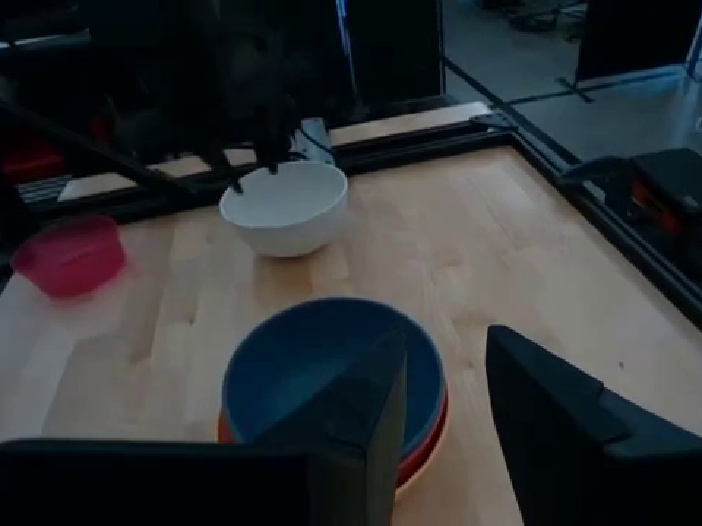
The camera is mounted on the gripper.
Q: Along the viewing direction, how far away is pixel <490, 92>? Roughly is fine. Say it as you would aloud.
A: three thousand two hundred seventy-six millimetres
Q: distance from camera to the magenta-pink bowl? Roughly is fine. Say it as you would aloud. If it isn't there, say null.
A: six hundred twenty-three millimetres
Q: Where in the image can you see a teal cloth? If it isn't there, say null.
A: null
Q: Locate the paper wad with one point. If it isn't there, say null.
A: null
